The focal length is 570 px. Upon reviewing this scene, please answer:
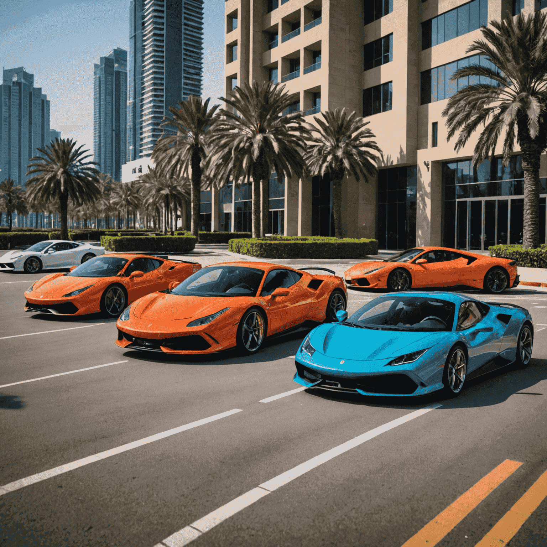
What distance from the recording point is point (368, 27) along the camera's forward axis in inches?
1834

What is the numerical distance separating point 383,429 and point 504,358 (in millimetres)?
2875

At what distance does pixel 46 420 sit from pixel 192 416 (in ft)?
4.29

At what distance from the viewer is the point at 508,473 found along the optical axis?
4016 mm

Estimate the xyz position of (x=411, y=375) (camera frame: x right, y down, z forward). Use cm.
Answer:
(134, 99, 557)

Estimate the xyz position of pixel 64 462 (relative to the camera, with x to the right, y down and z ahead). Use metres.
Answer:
(-1.52, 1.38, 4.19)

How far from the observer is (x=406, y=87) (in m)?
40.8

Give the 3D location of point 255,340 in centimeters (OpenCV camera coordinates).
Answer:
(-26, 98, 838)

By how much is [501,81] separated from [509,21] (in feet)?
8.51

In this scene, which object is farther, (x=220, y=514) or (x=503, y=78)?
(x=503, y=78)

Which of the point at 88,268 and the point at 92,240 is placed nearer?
the point at 88,268

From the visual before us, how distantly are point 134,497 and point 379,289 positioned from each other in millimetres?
13855

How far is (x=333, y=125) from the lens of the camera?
39156mm

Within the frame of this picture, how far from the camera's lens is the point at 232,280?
359 inches

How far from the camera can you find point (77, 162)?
45.5m

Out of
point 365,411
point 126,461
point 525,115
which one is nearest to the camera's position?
point 126,461

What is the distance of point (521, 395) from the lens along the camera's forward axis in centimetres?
616

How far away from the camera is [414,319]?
6695 mm

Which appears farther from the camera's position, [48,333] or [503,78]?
[503,78]

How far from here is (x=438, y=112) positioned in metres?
39.5

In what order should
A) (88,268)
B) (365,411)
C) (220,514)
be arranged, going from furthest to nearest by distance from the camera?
(88,268), (365,411), (220,514)

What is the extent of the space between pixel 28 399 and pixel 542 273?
20606 millimetres

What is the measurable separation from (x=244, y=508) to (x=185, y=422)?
72.2 inches
